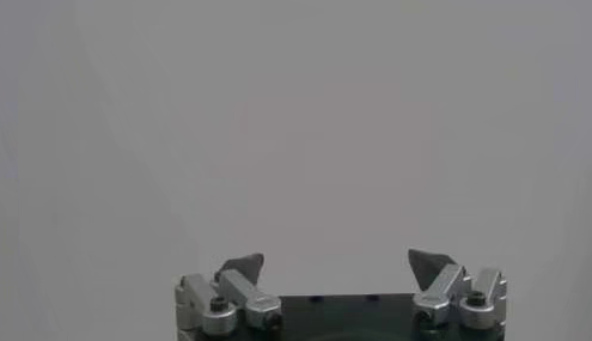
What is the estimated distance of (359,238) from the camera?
0.583 metres

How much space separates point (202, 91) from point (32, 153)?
11.62 inches

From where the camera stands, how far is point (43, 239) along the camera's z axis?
651 mm

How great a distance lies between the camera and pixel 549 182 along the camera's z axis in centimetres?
54.1

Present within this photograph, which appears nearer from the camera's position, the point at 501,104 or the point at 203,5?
the point at 501,104

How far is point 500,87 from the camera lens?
564 mm

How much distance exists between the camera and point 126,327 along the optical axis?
62.3 centimetres

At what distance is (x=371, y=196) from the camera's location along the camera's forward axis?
585mm

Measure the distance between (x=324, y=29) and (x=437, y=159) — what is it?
265 mm

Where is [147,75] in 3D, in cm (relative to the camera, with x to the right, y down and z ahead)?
(-23.8, -15.2, 65.5)

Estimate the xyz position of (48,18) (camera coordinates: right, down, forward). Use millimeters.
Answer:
(-413, -254, 691)

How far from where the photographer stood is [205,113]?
63.6 centimetres

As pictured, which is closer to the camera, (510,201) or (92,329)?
(510,201)

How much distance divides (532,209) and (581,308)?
5.93 inches

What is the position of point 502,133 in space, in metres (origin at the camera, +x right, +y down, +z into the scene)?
(0.305, -0.055, 0.558)

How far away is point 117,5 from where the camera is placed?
673 mm

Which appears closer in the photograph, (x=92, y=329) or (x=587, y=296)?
(x=587, y=296)

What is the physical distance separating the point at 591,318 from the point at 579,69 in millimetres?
358

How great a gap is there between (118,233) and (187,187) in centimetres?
13.0

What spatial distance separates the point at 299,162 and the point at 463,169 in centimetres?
24.5

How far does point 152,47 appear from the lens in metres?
0.658
